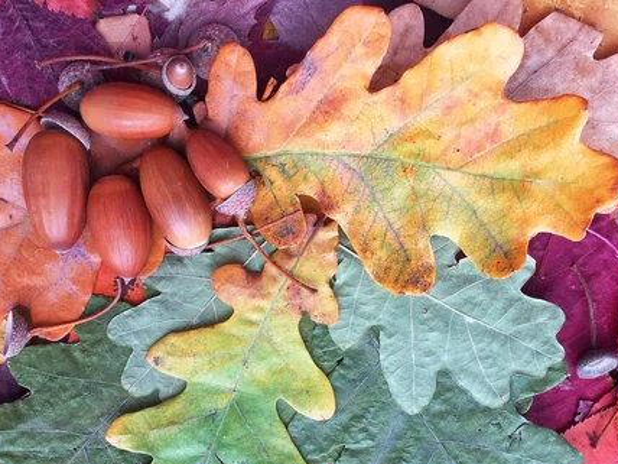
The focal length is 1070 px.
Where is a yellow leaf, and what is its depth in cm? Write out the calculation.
Position in the image: (415, 149)
Edges: (207, 103), (617, 195)
Apparent size = √((617 - 207)² + (195 - 103)²) = 420 px
Physical size ≈ 9.4 cm
Distance = focal length · physical size / apparent size = 1070 · 9.4 / 420 = 23.9 cm
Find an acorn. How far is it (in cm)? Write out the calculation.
Position in the image: (57, 187)
Edges: (52, 132), (61, 250)
Apparent size = √((61 - 52)² + (250 - 132)²) = 118 px
Physical size ≈ 2.8 cm
Distance = focal length · physical size / apparent size = 1070 · 2.8 / 118 = 25.4 cm
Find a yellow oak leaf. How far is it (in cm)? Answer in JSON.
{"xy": [225, 430], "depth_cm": 26.2}
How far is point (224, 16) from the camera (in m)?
0.255
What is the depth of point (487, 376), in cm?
25.9
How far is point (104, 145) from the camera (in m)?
0.257
